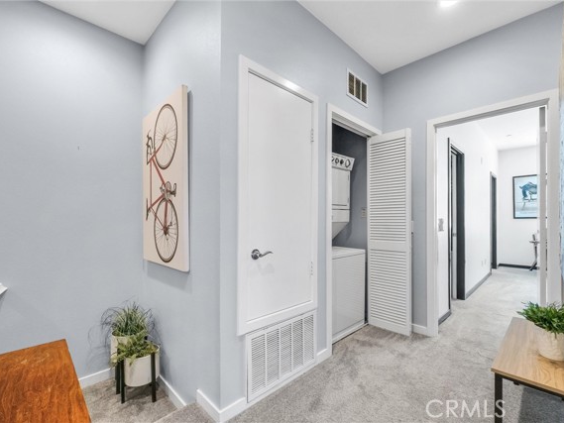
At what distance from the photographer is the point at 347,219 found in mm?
3323

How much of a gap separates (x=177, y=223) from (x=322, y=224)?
3.79 ft

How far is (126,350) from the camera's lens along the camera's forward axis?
2.06 m

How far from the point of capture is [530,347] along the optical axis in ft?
5.26

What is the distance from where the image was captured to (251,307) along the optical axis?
72.4 inches

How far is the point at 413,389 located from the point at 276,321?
42.8 inches

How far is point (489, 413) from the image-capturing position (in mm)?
1755

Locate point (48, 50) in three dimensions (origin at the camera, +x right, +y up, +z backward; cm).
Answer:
(-174, 120, -212)

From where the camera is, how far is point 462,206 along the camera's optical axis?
4.21 m

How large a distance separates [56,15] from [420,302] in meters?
4.08

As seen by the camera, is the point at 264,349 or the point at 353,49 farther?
the point at 353,49

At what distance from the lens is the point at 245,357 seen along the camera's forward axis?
1810 millimetres

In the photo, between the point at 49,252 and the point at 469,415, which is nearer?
the point at 469,415

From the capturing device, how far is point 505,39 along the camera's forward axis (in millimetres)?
2467

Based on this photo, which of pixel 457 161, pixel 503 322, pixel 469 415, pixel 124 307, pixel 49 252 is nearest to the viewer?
pixel 469 415

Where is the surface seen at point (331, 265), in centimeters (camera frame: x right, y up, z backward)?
(45, -49, -255)

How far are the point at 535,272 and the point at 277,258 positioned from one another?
682 cm

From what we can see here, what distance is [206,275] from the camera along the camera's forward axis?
1.79 metres

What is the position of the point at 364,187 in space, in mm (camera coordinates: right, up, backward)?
(966, 279, -3336)

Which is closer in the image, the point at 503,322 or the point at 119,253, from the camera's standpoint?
the point at 119,253

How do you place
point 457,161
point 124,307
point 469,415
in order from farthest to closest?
1. point 457,161
2. point 124,307
3. point 469,415

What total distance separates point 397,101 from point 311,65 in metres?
1.35

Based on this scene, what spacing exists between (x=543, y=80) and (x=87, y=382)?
173 inches
